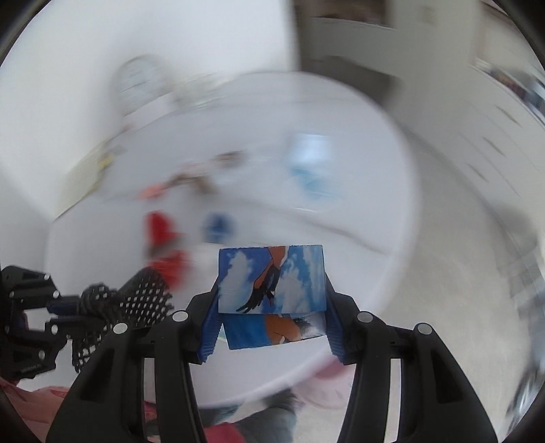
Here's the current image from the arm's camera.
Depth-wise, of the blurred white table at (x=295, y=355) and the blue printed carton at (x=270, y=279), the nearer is the blue printed carton.
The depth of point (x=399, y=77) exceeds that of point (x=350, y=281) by 1.009 metres.
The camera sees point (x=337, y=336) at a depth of 0.077 metres.
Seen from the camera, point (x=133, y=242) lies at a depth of 0.380 metres.
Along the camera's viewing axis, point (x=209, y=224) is 0.373 metres out.
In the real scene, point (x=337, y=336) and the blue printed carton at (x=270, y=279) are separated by 0.040 metres, point to point.
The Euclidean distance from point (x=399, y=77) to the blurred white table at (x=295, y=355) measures 2.163 metres.
